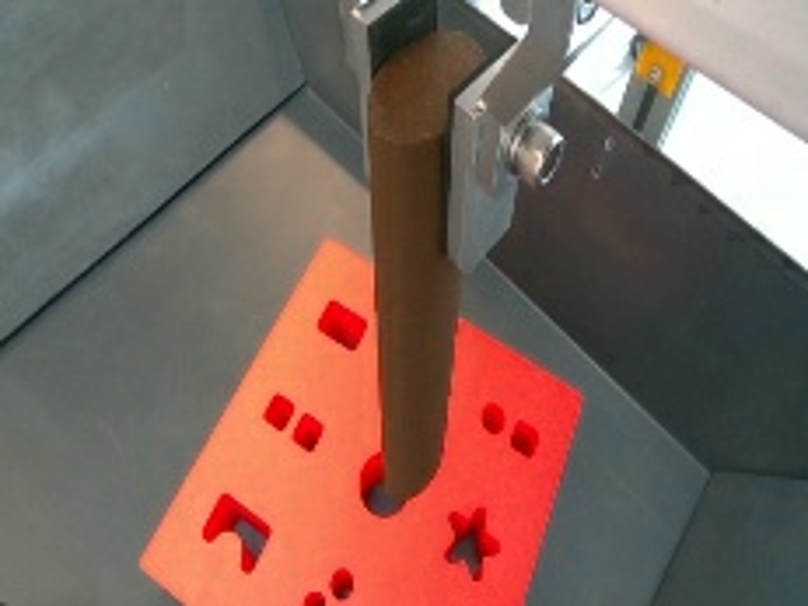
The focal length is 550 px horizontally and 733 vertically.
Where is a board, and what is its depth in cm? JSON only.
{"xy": [358, 464], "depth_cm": 38.5}
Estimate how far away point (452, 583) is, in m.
0.356
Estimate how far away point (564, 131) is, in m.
0.426
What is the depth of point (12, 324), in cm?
46.1
